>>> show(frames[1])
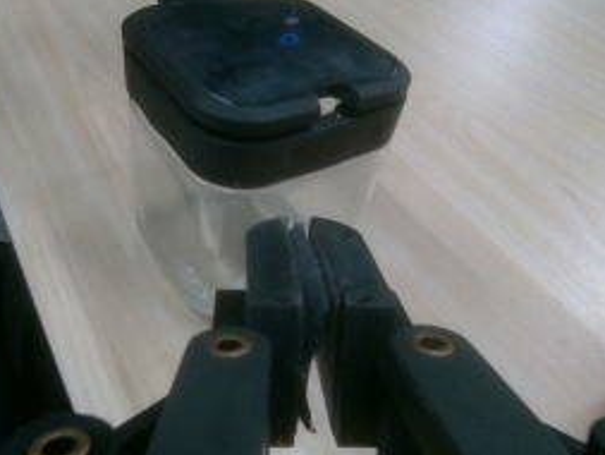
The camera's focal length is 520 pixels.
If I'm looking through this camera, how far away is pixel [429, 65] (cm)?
36.0

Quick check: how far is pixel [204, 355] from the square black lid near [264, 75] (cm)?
9.5

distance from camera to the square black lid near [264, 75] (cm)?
14.1

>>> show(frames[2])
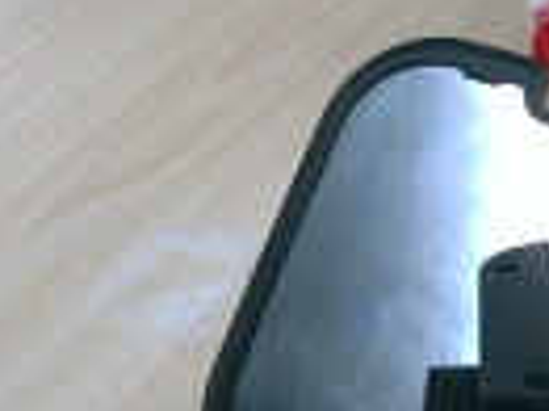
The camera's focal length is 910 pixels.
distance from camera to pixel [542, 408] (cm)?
7.8

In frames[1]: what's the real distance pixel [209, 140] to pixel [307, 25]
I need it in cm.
6.1

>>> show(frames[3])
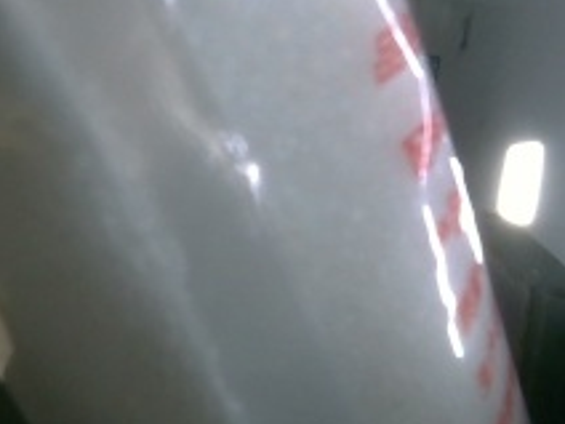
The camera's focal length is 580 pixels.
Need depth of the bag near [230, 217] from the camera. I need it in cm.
4.9

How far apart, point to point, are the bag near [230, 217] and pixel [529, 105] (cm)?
237.3

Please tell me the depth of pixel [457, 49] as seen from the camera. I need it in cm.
265.5

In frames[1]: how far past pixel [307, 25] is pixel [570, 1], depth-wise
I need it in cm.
32.7

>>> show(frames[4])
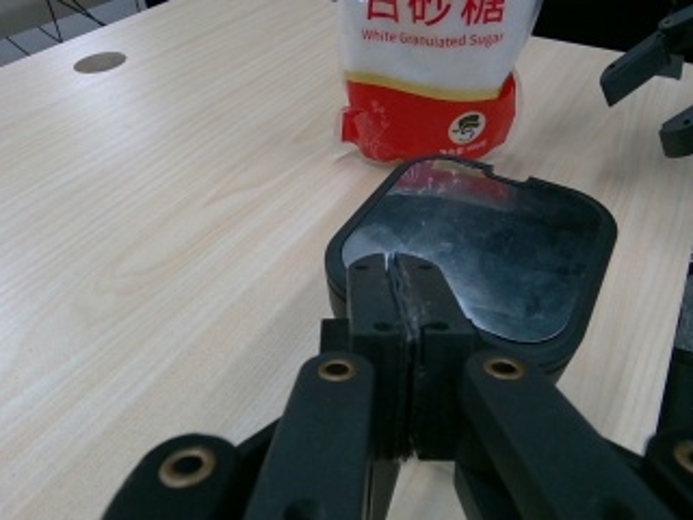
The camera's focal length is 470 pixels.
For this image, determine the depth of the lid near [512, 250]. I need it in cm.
12.2

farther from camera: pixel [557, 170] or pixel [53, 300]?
pixel [557, 170]

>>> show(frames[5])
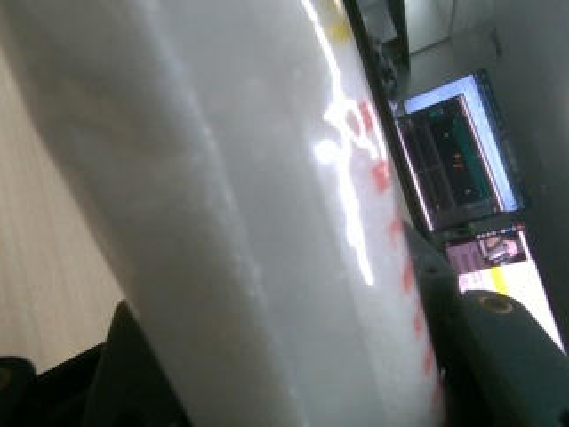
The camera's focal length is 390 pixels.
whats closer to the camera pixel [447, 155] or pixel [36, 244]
pixel [36, 244]

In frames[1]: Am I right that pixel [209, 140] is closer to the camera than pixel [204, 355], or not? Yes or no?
no

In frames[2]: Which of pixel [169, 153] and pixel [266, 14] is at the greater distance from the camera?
pixel [266, 14]

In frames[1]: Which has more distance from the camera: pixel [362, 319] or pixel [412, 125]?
pixel [412, 125]

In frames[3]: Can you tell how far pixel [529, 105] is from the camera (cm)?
219.7

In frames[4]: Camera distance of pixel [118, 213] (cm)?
29.3

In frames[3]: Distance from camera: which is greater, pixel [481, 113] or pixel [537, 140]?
pixel [481, 113]

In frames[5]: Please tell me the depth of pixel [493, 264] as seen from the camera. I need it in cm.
248.3

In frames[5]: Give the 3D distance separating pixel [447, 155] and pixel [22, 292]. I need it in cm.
276.2

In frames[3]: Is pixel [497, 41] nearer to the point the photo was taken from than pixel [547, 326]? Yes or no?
no

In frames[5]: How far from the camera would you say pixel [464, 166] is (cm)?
261.0

